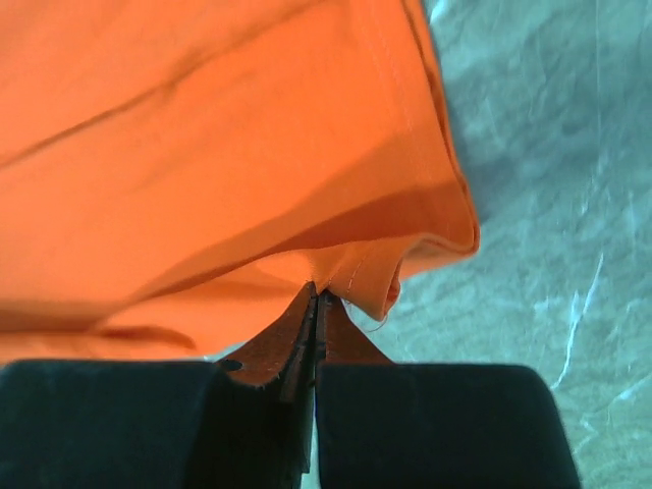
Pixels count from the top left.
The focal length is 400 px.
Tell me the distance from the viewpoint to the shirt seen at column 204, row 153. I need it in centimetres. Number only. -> 20.5
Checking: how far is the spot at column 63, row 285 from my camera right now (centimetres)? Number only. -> 29.3
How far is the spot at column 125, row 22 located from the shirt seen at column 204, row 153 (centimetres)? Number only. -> 6.8
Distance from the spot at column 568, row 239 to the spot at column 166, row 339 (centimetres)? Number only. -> 24.6
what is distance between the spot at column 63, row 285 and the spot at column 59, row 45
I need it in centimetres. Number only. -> 17.1
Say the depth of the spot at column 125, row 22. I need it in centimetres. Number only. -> 18.5
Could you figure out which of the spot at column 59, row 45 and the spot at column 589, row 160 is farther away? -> spot at column 59, row 45
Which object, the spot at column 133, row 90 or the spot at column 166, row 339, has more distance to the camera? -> spot at column 166, row 339
